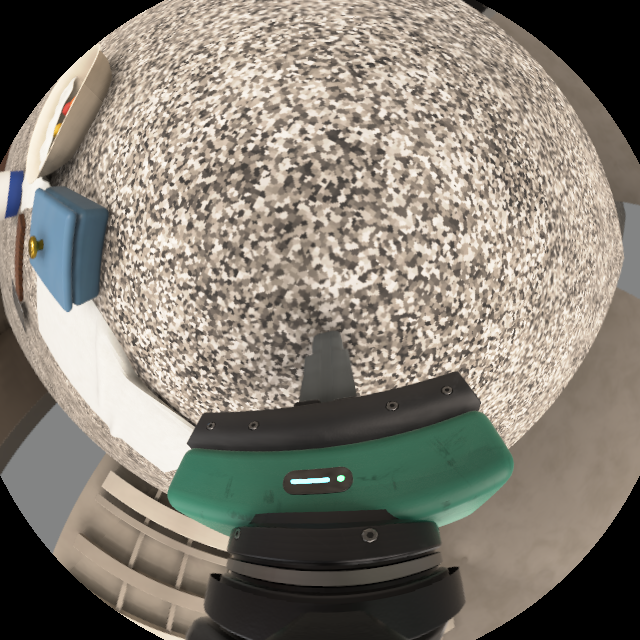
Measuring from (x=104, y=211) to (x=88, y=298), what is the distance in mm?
91

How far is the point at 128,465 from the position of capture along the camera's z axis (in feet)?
1.201

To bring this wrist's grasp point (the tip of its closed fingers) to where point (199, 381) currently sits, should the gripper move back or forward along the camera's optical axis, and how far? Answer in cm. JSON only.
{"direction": "forward", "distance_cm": 2.1}

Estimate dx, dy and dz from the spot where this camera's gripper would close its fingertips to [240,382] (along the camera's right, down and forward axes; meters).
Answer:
(-0.080, 0.040, 0.019)

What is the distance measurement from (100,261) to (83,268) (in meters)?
0.024

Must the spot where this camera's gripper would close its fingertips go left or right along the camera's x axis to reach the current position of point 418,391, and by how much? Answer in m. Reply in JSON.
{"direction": "right", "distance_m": 0.028}

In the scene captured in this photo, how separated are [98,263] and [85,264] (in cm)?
1.9

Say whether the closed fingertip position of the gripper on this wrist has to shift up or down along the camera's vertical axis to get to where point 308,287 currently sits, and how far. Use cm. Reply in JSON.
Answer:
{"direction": "up", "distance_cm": 4.0}

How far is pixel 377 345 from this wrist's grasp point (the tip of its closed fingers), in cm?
3.9

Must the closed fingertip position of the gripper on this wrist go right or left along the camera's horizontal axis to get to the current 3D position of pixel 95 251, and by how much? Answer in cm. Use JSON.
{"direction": "left", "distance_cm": 22.2}

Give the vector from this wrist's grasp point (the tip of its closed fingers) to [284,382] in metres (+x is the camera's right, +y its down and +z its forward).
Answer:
(-0.038, 0.037, 0.017)

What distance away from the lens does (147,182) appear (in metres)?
0.110

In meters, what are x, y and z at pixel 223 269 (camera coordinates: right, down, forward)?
(-0.070, -0.037, 0.142)

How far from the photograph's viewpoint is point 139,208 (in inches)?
4.65

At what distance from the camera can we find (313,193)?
121mm

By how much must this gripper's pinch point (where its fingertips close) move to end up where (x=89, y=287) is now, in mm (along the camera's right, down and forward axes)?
(-241, -51, -39)

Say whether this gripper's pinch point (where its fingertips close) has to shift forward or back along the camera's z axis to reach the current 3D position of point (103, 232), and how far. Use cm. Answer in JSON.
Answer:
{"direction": "back", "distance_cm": 4.7}

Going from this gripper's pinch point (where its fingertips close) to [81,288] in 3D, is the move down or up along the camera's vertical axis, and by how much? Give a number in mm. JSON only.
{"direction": "up", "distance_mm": 49}

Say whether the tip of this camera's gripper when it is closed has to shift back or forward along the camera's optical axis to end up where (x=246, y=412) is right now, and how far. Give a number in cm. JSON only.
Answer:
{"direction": "back", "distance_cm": 8.6}

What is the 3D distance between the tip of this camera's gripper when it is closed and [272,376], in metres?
0.059
